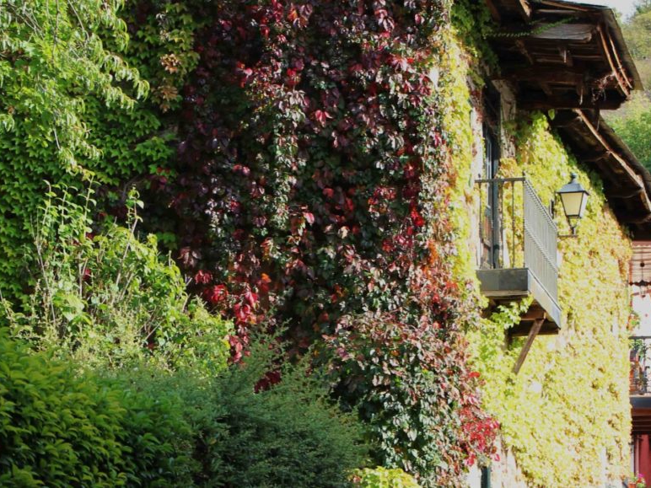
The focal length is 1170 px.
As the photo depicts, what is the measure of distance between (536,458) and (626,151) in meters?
5.91

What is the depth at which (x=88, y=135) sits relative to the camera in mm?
11434

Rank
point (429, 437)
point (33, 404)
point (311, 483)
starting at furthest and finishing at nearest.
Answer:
point (429, 437), point (311, 483), point (33, 404)

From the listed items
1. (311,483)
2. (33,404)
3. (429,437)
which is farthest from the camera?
(429,437)

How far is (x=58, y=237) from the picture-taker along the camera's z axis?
37.3ft

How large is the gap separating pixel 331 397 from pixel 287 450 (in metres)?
2.10

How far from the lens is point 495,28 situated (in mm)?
13211

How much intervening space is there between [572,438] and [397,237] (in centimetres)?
694

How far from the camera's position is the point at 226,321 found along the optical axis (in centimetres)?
1112

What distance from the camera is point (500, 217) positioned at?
14.2 m

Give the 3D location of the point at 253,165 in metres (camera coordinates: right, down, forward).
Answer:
(-0.71, -0.77, 11.48)

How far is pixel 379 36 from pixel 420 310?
8.82 feet

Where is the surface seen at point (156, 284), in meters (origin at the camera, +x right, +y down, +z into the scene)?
(-1.60, 0.38, 11.15)

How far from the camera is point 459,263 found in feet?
38.0

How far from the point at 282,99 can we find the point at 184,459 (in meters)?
4.73

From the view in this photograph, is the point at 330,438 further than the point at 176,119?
No

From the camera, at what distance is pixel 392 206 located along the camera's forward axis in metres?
11.2

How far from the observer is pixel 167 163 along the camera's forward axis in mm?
11874

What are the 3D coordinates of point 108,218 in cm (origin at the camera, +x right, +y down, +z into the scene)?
(-216, -25, 1167)

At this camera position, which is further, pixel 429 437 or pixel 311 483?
pixel 429 437

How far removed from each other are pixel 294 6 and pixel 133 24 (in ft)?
5.88

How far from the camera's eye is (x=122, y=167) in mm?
11862
